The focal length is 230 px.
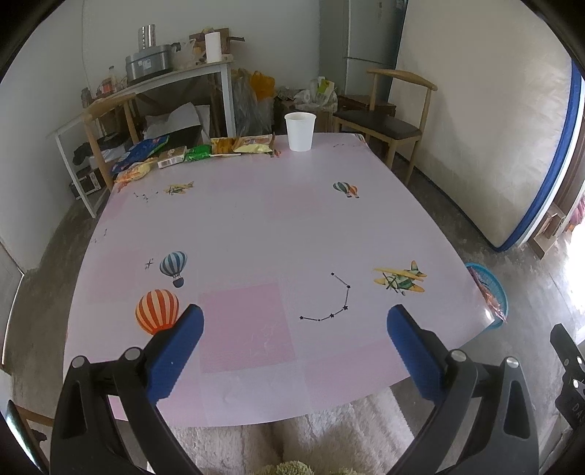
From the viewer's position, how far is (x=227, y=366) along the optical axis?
192 millimetres

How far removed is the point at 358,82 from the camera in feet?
4.836

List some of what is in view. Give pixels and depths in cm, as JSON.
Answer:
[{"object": "white shelf", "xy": [177, 76], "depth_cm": 73.0}, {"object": "white paper cup", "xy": [300, 130], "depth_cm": 47.0}, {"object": "pink table", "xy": [255, 227], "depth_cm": 32.6}]

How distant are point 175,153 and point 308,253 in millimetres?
440

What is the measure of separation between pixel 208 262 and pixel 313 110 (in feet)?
5.409

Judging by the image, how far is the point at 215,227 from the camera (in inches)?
12.90

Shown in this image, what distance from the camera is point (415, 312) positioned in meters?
0.225

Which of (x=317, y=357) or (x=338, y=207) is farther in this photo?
(x=338, y=207)

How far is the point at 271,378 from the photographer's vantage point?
0.609ft

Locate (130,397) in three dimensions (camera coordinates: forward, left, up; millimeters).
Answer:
(44, 50, -47)

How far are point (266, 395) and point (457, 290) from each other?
10.56 inches

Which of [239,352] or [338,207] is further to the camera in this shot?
[338,207]

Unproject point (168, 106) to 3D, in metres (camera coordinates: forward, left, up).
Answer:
(1.516, 1.105, 1.255)

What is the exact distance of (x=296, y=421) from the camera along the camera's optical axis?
206 mm

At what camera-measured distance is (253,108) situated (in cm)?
149.0

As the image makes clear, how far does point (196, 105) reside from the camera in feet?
4.653

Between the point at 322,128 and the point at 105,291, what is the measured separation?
5.891ft

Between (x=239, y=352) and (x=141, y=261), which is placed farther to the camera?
(x=141, y=261)
